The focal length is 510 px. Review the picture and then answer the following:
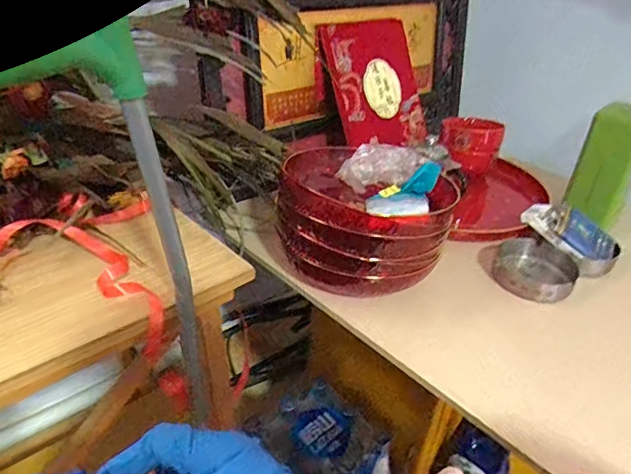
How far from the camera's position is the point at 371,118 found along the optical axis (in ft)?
2.69

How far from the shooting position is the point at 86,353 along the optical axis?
434 millimetres

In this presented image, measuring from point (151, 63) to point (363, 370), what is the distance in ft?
1.92

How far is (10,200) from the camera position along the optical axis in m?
0.56

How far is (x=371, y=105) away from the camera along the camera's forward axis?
82.9 cm

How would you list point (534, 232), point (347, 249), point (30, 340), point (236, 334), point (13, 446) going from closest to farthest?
point (30, 340)
point (347, 249)
point (534, 232)
point (13, 446)
point (236, 334)

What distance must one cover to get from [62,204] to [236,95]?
11.01 inches

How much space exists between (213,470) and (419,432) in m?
0.56

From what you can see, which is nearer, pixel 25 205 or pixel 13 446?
pixel 25 205

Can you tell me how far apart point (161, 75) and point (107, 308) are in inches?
18.32

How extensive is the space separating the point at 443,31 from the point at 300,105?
380 mm

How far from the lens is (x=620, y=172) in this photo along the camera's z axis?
0.80m

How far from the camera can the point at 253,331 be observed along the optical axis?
113.2cm

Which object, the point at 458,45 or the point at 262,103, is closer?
the point at 262,103

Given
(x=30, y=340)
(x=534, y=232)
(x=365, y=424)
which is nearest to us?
(x=30, y=340)

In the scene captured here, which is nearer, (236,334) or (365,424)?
(365,424)

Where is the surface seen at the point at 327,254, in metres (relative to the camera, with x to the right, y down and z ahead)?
(0.013, 0.019, 0.556)

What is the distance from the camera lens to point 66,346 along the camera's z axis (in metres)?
0.43

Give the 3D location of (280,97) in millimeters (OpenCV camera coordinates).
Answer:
(-54, -210, 774)

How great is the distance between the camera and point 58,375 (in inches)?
16.65

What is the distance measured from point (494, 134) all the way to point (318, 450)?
1.854ft

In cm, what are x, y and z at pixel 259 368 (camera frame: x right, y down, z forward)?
(-12.3, 29.2, 113.8)

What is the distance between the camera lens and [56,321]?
1.455 ft
